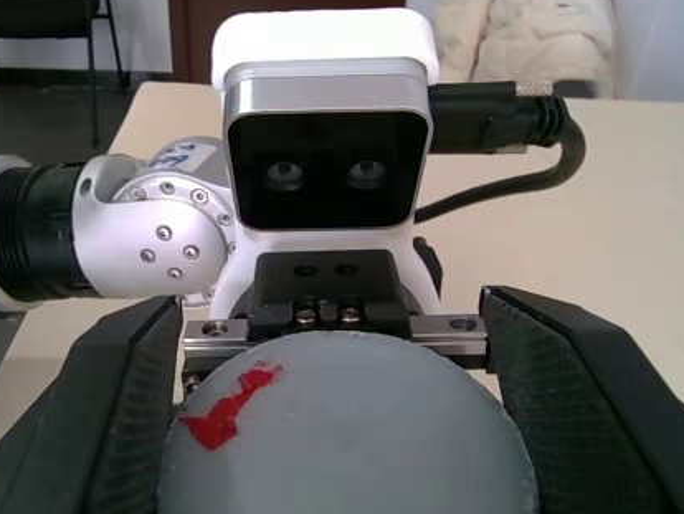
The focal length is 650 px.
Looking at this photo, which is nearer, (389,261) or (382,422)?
(382,422)

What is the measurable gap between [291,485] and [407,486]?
0.013m

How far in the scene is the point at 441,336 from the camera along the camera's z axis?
0.142m

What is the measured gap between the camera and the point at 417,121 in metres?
0.131

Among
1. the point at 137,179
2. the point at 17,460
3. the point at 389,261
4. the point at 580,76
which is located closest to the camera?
the point at 17,460

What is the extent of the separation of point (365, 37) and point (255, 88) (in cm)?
2.7

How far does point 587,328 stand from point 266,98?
0.074 metres

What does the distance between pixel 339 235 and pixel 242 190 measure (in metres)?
0.030

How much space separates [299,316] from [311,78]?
51 millimetres

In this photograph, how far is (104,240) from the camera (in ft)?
0.783

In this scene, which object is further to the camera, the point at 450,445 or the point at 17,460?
the point at 450,445

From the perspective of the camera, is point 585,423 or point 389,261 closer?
point 585,423

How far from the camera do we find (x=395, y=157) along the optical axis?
0.139 m

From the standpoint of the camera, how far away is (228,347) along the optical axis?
135 millimetres

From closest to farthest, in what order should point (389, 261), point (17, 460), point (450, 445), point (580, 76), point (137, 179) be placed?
point (17, 460) < point (450, 445) < point (389, 261) < point (137, 179) < point (580, 76)

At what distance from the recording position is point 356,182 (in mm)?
145

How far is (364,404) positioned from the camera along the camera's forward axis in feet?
0.281

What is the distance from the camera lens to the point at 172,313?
0.092 metres

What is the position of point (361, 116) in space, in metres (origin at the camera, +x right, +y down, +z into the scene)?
(0.004, -0.027, 0.128)

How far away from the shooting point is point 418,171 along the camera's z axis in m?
0.143

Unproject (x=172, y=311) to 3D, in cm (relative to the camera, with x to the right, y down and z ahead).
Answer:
(-2.4, 0.8, 9.2)

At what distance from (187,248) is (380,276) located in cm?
10.5

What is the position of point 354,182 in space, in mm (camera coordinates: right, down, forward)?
(2, -16, 145)
